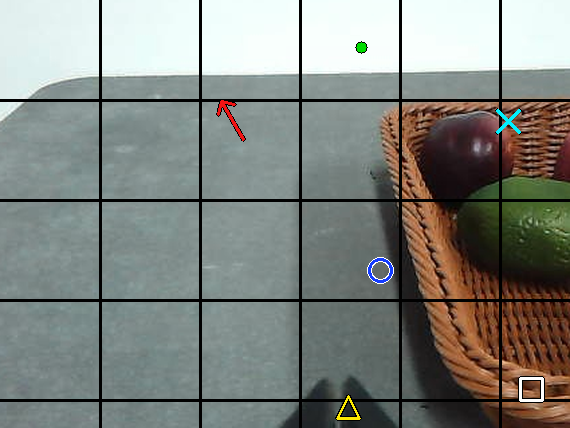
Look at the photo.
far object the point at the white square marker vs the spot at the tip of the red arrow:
the spot at the tip of the red arrow
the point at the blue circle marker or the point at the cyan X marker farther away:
the point at the cyan X marker
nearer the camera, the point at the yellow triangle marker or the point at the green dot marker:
the point at the yellow triangle marker
